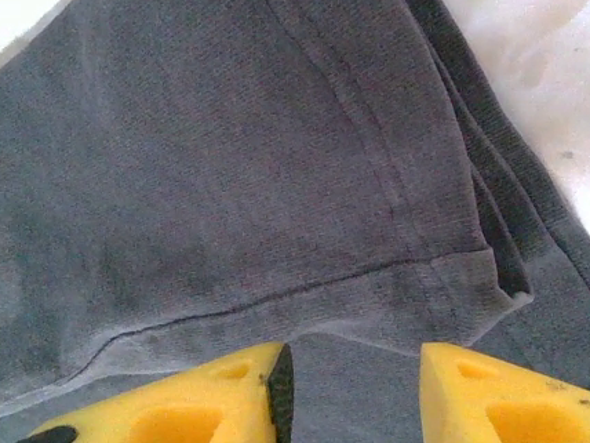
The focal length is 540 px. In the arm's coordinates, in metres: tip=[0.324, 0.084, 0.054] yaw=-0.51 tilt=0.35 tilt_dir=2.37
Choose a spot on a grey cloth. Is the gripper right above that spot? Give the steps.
Grey cloth: pixel (255, 144)
Spot straight below the gripper: (403, 270)
Error right in the image: about -0.037 m
Error up in the image: about 0.025 m
Image right, in the arm's axes = (cos(yaw), sin(yaw)) = (cos(-0.51), sin(-0.51)) = (0.873, -0.488)
Image up, in the arm's axes = (-sin(yaw), cos(yaw)) = (0.488, 0.873)
Move = error right * image right + error up * image up = -0.037 * (0.873, -0.488) + 0.025 * (0.488, 0.873) = (-0.020, 0.040) m
Goal = tip + move = (0.324, 0.084) + (-0.020, 0.040) = (0.304, 0.124) m
Distance to move = sqrt((-0.020)^2 + 0.040^2) = 0.045 m
Lined up (within 0.02 m)? 0.045 >= 0.02, so no
